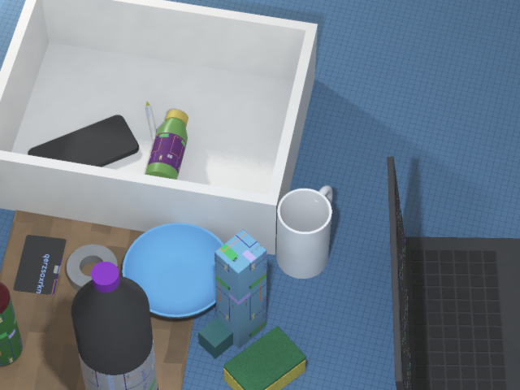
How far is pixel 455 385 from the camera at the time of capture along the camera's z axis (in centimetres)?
198.9

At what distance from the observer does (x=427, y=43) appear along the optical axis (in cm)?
230.5

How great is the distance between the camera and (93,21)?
7.345ft

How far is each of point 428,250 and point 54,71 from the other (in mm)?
598

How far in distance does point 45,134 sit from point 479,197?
0.60 meters

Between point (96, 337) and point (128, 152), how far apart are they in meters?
0.47

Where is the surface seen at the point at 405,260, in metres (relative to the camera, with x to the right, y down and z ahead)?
(0.187, 0.084, 2.059)

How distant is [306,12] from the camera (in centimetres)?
233.6

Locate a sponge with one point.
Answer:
(266, 363)

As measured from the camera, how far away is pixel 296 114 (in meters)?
2.08

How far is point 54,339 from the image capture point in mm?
2034

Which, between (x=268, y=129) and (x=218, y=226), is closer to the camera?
(x=218, y=226)

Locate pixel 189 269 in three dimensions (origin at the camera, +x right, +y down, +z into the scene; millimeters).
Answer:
(-92, 97, 2087)

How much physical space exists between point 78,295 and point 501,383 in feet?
1.83

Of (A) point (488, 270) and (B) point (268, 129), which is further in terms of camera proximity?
(B) point (268, 129)

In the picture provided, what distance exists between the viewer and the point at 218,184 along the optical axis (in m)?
2.17

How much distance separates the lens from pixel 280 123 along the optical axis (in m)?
2.22

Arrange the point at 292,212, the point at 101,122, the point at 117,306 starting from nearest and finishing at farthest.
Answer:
1. the point at 117,306
2. the point at 292,212
3. the point at 101,122

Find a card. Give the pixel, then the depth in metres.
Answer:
(40, 265), 2.093 metres
